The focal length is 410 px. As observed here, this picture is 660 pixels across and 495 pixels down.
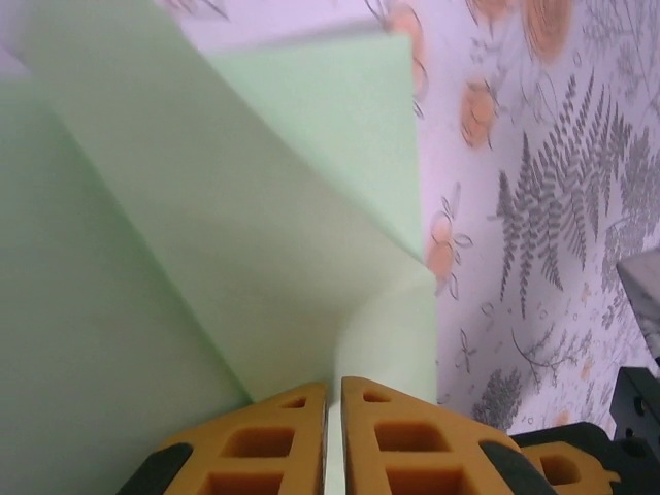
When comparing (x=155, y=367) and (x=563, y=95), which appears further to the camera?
(x=563, y=95)

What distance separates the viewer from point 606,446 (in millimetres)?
127

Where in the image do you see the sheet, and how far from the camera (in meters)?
[259,206], 0.073 meters

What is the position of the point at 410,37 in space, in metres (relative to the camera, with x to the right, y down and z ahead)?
(0.020, -0.049, 0.094)

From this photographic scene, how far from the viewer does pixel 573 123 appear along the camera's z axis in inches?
6.68

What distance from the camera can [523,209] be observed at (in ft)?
0.497

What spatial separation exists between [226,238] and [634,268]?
0.338ft

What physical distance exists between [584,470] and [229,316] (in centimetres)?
12.0

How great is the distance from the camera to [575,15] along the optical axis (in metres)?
0.152

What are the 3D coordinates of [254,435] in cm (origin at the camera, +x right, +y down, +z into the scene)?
(-1.3, 3.3, 7.1)

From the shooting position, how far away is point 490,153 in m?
0.128

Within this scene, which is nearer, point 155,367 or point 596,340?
point 155,367

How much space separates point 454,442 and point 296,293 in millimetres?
39

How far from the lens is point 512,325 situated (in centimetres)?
16.5

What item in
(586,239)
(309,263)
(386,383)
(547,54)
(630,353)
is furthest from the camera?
(630,353)

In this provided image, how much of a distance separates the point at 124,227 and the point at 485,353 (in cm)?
13.6

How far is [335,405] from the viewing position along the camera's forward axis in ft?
0.255

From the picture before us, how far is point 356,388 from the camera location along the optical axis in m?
0.084
